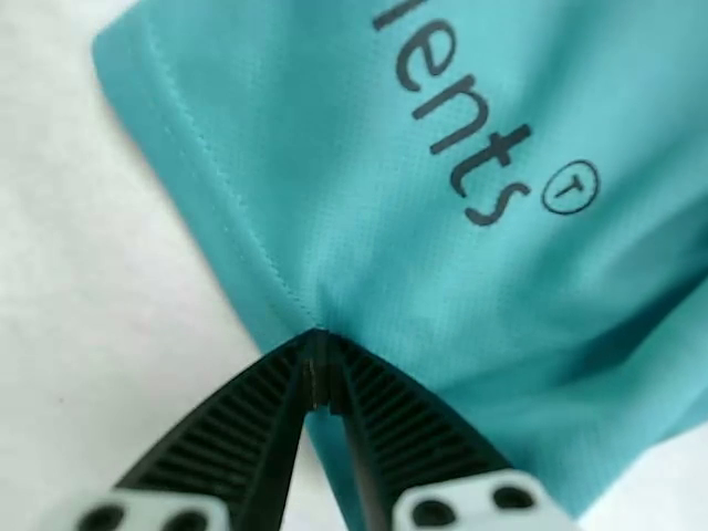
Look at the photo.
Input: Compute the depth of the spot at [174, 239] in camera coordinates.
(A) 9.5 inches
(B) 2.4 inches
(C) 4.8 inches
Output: C
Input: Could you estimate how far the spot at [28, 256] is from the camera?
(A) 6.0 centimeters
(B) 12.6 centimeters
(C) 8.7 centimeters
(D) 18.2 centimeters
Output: B
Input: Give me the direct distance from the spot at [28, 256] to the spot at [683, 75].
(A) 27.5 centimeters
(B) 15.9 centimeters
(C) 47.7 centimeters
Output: B
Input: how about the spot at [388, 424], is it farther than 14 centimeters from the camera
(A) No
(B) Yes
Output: A
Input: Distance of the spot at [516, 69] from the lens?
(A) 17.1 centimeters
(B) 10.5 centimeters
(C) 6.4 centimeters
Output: B
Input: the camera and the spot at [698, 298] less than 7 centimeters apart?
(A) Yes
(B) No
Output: B
